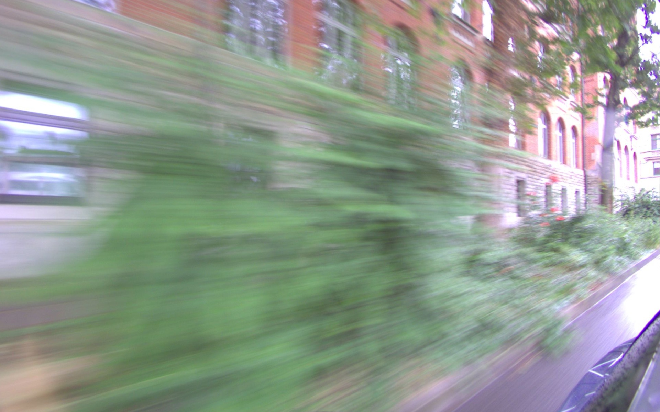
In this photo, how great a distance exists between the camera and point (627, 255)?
8.17 m

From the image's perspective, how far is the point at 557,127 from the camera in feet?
68.3

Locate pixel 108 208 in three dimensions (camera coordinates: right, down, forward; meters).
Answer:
(-1.04, 0.03, 1.64)

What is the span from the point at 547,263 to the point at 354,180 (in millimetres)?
5361

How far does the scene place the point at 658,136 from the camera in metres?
46.8

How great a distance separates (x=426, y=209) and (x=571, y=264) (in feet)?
17.7

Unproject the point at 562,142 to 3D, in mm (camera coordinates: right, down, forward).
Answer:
(15184, -3672, 21911)

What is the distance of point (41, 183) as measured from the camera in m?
1.23

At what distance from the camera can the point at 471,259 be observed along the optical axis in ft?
20.5

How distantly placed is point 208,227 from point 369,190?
146cm

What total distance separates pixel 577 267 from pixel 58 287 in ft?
23.6

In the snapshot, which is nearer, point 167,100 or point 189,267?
point 167,100

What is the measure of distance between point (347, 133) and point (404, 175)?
0.97 metres

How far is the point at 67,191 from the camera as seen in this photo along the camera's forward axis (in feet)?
4.29

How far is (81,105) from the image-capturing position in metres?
1.43

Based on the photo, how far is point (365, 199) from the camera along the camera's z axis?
2.89 metres

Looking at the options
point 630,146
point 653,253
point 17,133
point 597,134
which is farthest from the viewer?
point 630,146

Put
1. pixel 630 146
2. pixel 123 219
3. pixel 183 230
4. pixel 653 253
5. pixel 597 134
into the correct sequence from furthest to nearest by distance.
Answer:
pixel 630 146
pixel 597 134
pixel 653 253
pixel 183 230
pixel 123 219

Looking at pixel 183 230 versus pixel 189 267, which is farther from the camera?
pixel 189 267

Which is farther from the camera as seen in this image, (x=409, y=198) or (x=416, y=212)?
(x=409, y=198)

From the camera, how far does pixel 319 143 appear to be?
2.37m

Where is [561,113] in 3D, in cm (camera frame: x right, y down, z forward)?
(1472, -534, 2126)

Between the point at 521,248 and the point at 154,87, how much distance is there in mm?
7739
